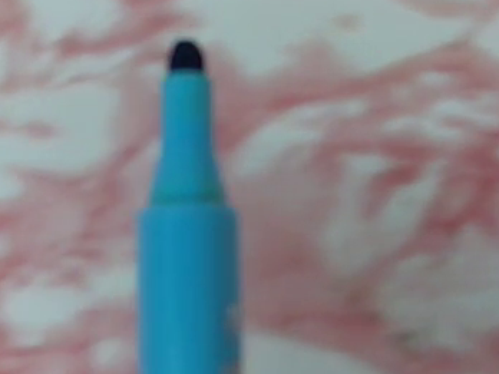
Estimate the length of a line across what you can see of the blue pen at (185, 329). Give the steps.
Real span ≈ 1.4 cm
Endpoints: (140, 330), (239, 329)
Span in pixels = sqrt((239 - 140)^2 + (330 - 329)^2) = 99 px
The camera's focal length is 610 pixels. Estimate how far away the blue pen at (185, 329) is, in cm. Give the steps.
Depth = focal length * real span / span in pixels = 610 * 1.4 / 99 = 8.6 cm
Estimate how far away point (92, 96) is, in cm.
26.1
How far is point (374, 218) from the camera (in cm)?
21.8
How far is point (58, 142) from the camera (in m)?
0.256
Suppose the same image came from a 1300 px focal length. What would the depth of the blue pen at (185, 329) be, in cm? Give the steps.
Depth = focal length * real span / span in pixels = 1300 * 1.4 / 99 = 18.4 cm
